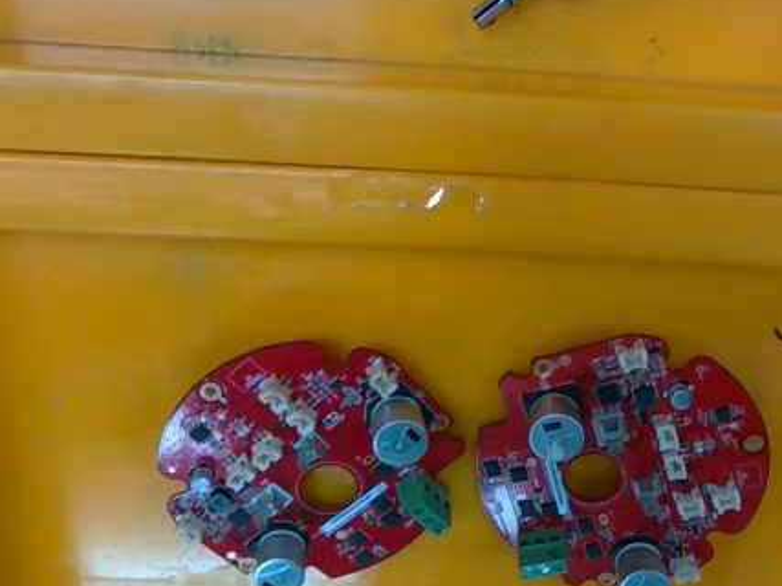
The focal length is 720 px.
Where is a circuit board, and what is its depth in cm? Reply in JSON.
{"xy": [695, 453], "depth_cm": 22.6}
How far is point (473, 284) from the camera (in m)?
0.215
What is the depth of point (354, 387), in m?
0.219
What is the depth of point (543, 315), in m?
0.219
